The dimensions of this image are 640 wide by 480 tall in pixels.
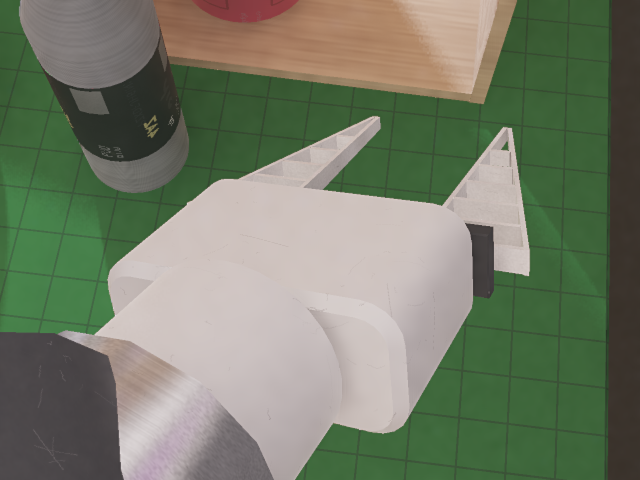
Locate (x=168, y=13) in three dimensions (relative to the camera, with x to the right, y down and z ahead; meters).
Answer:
(-0.093, -0.140, 0.582)

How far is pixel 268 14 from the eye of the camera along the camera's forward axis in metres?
0.570

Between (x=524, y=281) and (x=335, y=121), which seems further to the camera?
(x=335, y=121)

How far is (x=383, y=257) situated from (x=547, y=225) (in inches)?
12.24

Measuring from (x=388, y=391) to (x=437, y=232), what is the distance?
0.162ft

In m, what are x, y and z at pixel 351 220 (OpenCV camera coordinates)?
(0.009, -0.006, 0.270)

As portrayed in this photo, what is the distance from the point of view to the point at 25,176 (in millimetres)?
550

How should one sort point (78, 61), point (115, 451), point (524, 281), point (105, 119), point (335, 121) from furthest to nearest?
point (335, 121) > point (524, 281) > point (105, 119) > point (78, 61) > point (115, 451)

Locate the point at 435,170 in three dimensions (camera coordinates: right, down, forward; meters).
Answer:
(0.068, -0.041, 0.552)

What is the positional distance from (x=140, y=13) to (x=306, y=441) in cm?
25.7

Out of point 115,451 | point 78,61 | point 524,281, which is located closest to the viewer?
point 115,451

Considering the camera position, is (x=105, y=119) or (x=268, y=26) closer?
(x=105, y=119)

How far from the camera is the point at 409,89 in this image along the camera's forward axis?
567 mm

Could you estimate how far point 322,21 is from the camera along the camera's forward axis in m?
0.581

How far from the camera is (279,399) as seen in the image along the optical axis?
0.216 metres

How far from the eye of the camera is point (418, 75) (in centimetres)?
56.7

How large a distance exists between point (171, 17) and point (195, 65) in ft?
0.113

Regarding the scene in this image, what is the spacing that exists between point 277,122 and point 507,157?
0.241 metres

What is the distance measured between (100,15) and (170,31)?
17.6 cm

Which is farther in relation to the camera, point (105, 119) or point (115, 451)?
point (105, 119)

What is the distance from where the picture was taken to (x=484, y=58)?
0.525 metres

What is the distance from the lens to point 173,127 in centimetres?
51.1

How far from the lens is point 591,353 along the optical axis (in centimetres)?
51.1
